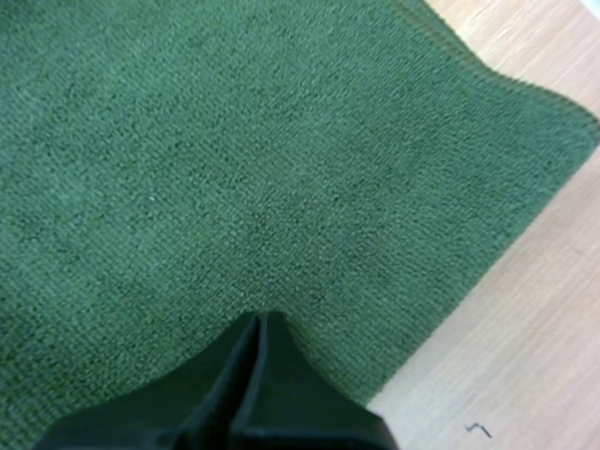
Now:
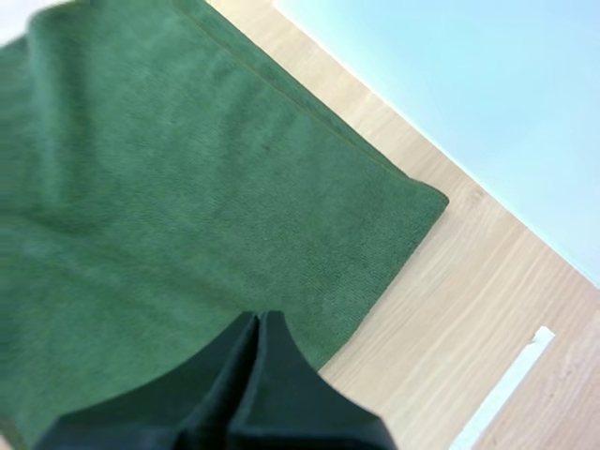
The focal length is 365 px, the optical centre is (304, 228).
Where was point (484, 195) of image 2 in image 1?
out of view
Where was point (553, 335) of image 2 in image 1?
out of view
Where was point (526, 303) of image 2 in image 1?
out of view
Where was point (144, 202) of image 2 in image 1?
out of view
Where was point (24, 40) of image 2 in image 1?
out of view
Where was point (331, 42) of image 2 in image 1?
out of view
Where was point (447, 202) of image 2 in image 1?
out of view
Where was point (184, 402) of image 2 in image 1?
on the gripper
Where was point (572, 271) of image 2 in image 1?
out of view
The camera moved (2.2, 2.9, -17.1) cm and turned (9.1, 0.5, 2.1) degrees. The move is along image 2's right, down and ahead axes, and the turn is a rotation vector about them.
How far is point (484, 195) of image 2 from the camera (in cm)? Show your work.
In image 1: out of view, so can't triangulate
Depth ≈ 31.2 cm
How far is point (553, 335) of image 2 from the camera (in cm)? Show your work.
In image 1: out of view, so can't triangulate
Depth ≈ 28.2 cm
